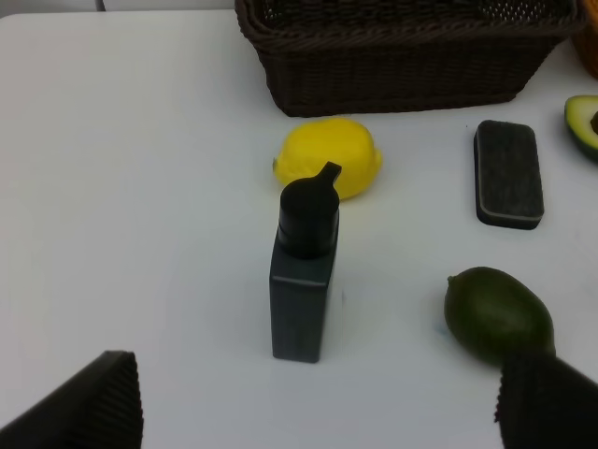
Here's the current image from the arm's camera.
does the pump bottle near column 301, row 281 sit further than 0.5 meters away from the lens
no
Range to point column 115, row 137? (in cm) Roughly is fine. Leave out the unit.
51
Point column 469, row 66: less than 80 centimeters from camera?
yes
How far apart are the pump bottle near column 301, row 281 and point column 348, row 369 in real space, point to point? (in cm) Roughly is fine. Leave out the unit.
11
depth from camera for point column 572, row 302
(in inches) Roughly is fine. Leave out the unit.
17
